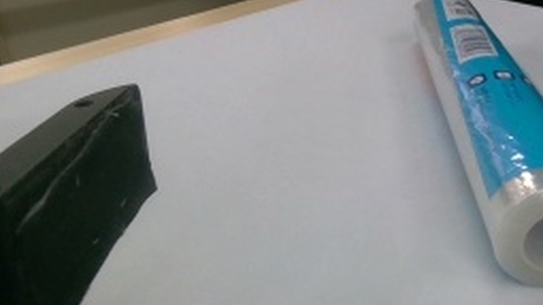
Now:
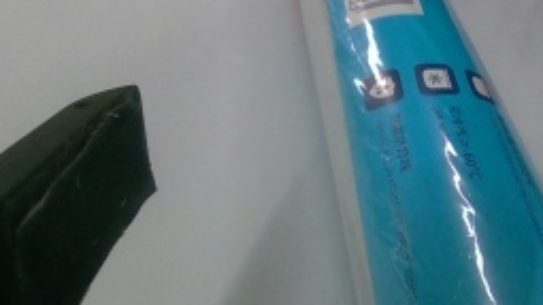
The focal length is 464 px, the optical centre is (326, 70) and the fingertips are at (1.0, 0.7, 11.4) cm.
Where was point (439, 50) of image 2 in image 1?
[506, 66]
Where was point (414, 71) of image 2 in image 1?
[492, 72]
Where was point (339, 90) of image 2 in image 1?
[457, 98]
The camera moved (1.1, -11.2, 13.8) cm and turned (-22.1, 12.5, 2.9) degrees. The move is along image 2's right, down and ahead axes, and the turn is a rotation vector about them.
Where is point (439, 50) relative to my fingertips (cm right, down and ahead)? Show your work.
Same point in image 1: (506, 66)
Lens distortion: small
Corrected for the turn = (506, 66) rotated by (22.1, -12.5, -2.9) degrees = (401, -125)
Parallax in y = -125 - 50 = -175 px
Pixels from centre = -125 - 70 = -195 px
Depth = (focal length * move down - pixels from centre * move ahead) / parallax = (464 * (-11.2) - (-195) * 13.8) / (-175) = (-5196.8 - (-2691)) / (-175) = -2505.8 / (-175) = 14.3 cm
Right of the camera = (x - centre x) * depth / focal length = (439 - 326) * 14.3 / 464 = 3.5 cm
Down from the camera = (y - centre y) * depth / focal length = (50 - 70) * 14.3 / 464 = -0.6 cm
From the fingertips = (right, down, depth) - fingertips = (3.5, -0.6, 14.3) - (1.0, 0.7, 11.4) = (2.5, -1.3, 2.9) cm
Would the fingertips close on that exact spot? no
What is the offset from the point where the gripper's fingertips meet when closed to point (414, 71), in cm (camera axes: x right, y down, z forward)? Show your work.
Same point in image 1: (492, 72)
Lens distortion: small
Corrected for the turn = (492, 72) rotated by (22.1, -12.5, -2.9) degrees = (387, -118)
Parallax in y = -118 - 71 = -189 px
Pixels from centre = -118 - 70 = -188 px
Depth = (focal length * move down - pixels from centre * move ahead) / parallax = (464 * (-11.2) - (-188) * 13.8) / (-189) = (-5196.8 - (-2594.4)) / (-189) = -2602.4 / (-189) = 13.8 cm
Right of the camera = (x - centre x) * depth / focal length = (414 - 326) * 13.8 / 464 = 2.6 cm
Down from the camera = (y - centre y) * depth / focal length = (71 - 70) * 13.8 / 464 = 0.0 cm
From the fingertips = (right, down, depth) - fingertips = (2.6, 0.0, 13.8) - (1.0, 0.7, 11.4) = (1.6, -0.7, 2.4) cm
Would the fingertips close on that exact spot? no
